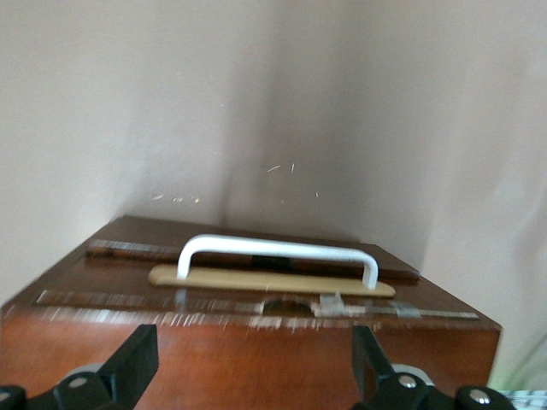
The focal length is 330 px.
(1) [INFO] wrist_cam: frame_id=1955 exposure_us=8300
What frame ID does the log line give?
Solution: The log line gives frame ID 1955.
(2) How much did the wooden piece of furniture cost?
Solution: Can't tell from the photo.
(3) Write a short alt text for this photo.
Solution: A pale bar handle on a worn brown wooden surface against a plain wall, with black gripper fingers in front.
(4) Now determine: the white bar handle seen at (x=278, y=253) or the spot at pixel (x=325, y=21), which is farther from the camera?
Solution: the spot at pixel (x=325, y=21)
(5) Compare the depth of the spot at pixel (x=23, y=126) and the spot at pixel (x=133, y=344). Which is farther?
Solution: the spot at pixel (x=23, y=126)
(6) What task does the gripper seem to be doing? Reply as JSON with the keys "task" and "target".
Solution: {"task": "reaching toward a handle, perhaps to grasp it", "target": "pale bar handle on brown wooden furniture"}
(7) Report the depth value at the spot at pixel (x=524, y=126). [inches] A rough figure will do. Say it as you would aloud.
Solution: nineteen inches
